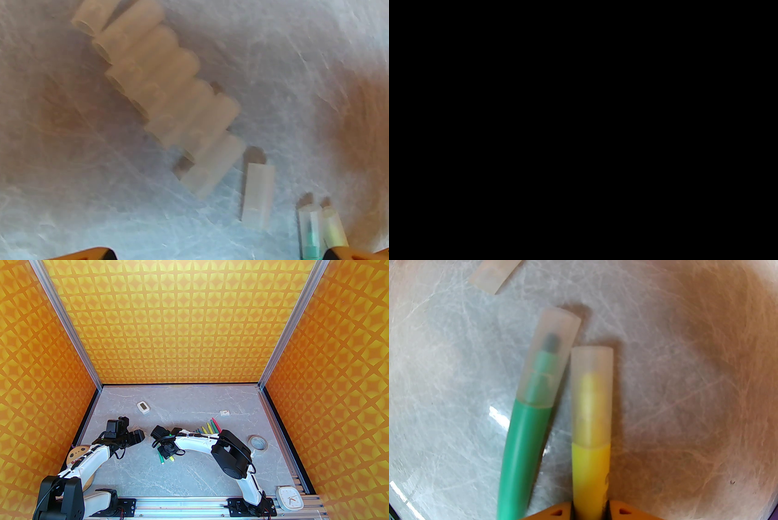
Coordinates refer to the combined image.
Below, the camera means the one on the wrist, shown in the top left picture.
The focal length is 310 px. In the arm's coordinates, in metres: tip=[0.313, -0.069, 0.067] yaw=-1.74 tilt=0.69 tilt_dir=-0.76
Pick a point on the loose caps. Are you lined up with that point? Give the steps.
Loose caps: at (159, 76)
Where the gripper would land if lowered vertically: (145, 209)
Gap right in the image: about 0.003 m
Gap up in the image: about 0.064 m
Image right, in the arm's axes = (cos(yaw), sin(yaw)) = (cos(-1.74), sin(-1.74)) = (-0.168, -0.986)
Image up, in the arm's axes = (-sin(yaw), cos(yaw)) = (0.986, -0.168)
Move = gap right * image right + gap up * image up = 0.003 * (-0.168, -0.986) + 0.064 * (0.986, -0.168) = (0.063, -0.014) m
Goal = tip + move = (0.313, -0.069) + (0.063, -0.014) = (0.376, -0.083) m
Distance to move = sqrt(0.063^2 + (-0.014)^2) = 0.065 m
Lined up (within 0.02 m)? 0.065 >= 0.02, so no
